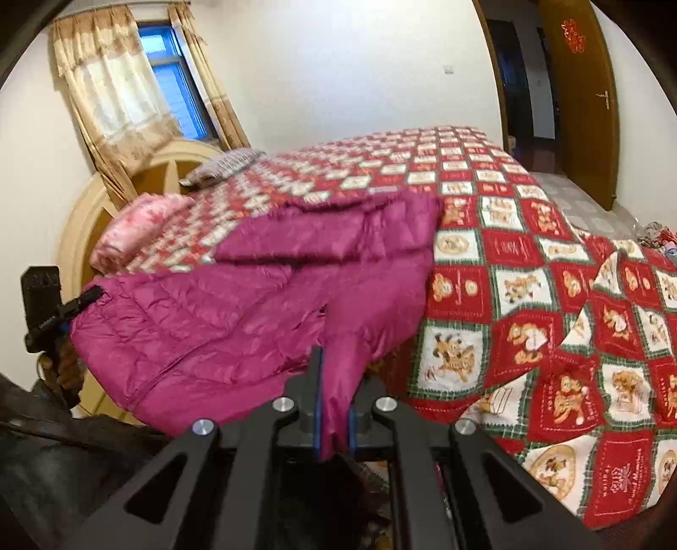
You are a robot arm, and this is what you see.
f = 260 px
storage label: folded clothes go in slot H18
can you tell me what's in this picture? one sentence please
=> a bedroom seen from a gripper's camera, with a puffy garment spread over a bed that has a red and white patterned cover, plus a curtained window and an open wooden door in the background.
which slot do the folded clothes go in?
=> slot H18
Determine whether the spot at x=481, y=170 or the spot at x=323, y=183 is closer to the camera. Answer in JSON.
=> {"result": "spot at x=481, y=170"}
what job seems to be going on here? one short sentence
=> it looks like someone is folding or arranging a purple puffer jacket on the bed.
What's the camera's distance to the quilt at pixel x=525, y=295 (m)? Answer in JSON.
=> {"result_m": 0.235}
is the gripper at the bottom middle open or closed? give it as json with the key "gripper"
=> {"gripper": "closed"}
